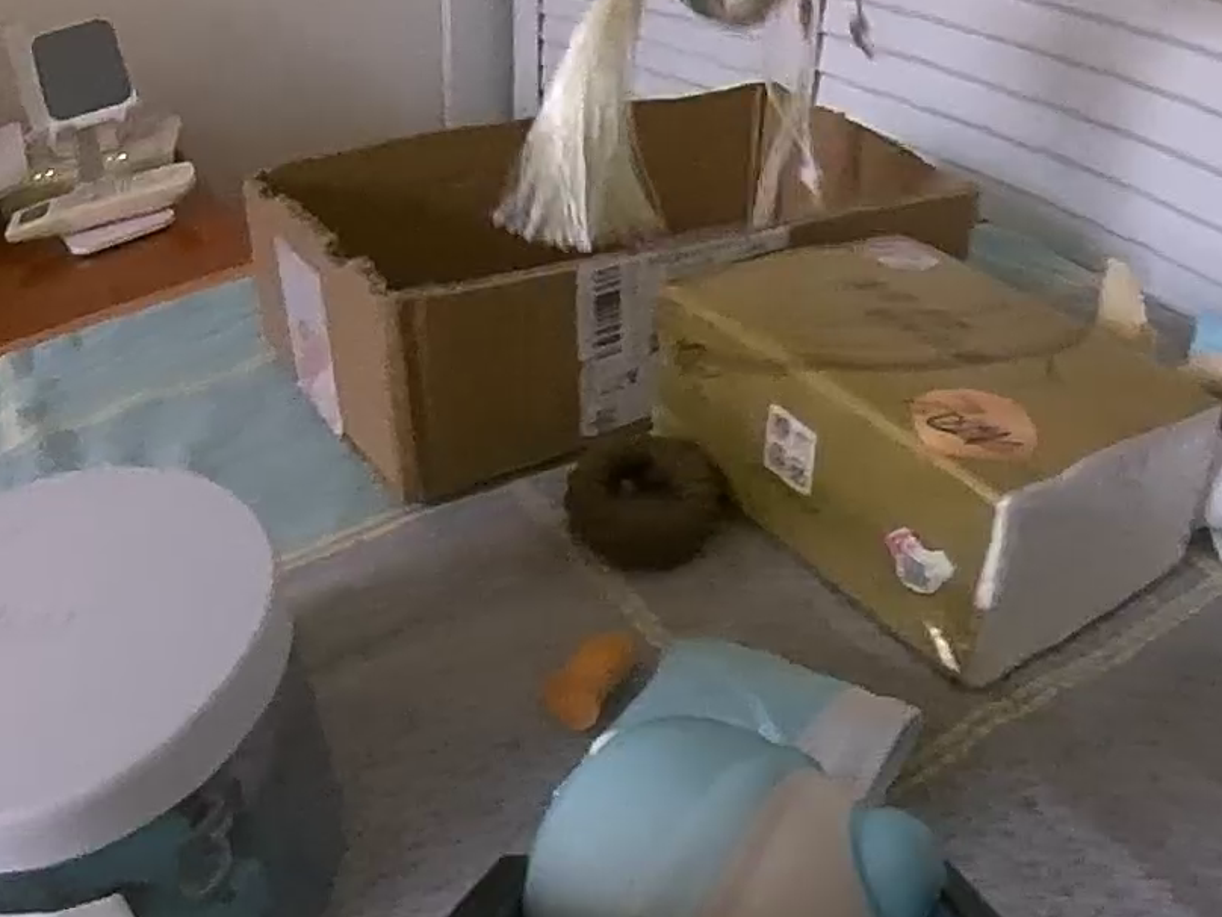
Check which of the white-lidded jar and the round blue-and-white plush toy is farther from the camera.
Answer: The white-lidded jar.
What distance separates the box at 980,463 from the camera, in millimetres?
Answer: 244mm.
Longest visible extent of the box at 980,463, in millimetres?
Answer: 147mm.
